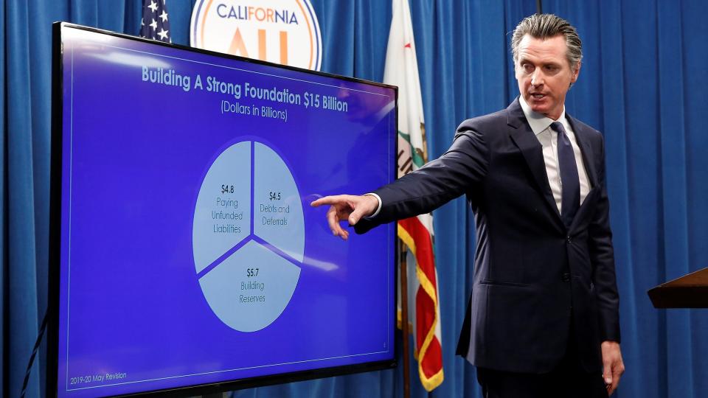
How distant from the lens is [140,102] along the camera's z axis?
2072 millimetres

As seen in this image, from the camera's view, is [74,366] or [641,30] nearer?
[74,366]

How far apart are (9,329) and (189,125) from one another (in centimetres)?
98

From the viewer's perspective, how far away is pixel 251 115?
2.34 m

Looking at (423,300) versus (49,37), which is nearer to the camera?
(49,37)

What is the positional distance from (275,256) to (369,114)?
653 millimetres

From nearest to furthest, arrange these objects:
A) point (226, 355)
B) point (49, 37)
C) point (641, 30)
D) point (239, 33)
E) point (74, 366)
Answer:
point (74, 366), point (226, 355), point (49, 37), point (239, 33), point (641, 30)

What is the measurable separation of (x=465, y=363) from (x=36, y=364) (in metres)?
2.28

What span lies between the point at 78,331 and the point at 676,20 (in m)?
3.81

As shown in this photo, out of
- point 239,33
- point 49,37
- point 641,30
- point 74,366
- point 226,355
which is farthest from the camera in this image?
point 641,30

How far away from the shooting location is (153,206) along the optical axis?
2078 millimetres

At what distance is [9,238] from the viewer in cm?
249

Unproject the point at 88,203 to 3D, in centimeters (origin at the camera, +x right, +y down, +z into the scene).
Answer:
(-69, 1, 194)

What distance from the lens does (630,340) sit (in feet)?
13.8

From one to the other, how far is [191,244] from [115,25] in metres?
1.10

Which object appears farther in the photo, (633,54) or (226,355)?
(633,54)

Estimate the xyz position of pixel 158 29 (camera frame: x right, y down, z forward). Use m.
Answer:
(-0.73, -0.63, 2.75)

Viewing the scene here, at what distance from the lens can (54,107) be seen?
188cm

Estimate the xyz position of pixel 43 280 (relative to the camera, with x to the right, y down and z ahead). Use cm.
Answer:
(-109, 28, 259)

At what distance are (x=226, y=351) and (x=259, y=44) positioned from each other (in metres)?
1.48

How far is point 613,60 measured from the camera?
14.4 ft

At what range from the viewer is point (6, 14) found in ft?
8.32

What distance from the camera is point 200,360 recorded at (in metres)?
2.16
